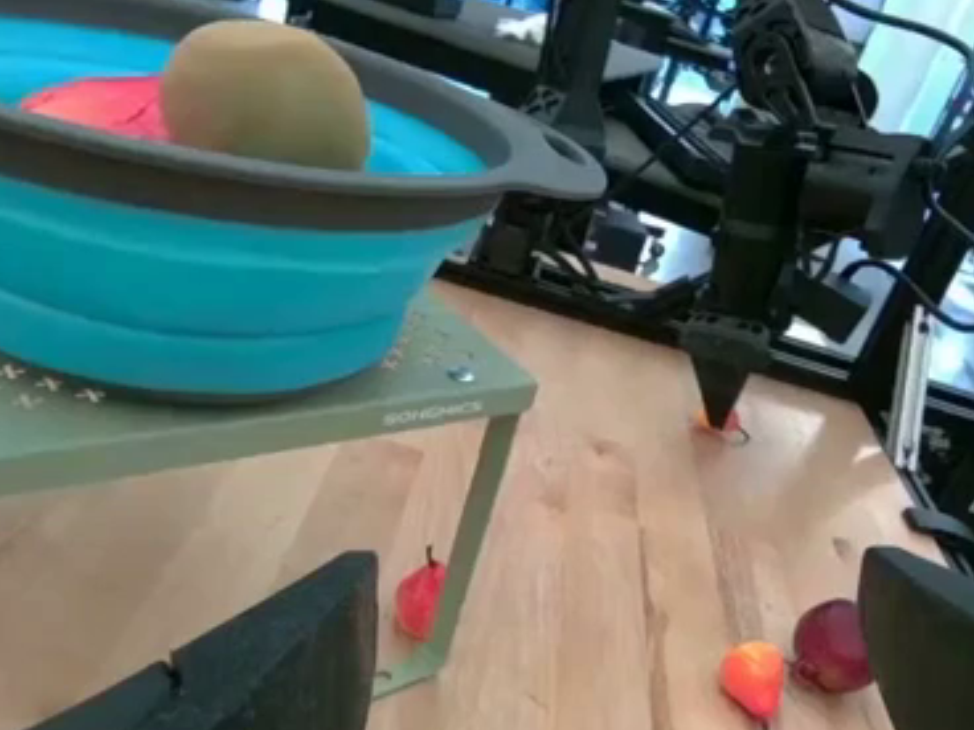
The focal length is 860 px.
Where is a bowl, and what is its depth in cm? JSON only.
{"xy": [168, 271], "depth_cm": 19.0}
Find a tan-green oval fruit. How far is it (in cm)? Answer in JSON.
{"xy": [260, 99], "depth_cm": 21.3}
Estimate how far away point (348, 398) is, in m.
0.26
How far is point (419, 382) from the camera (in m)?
0.29
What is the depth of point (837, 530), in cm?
59.9
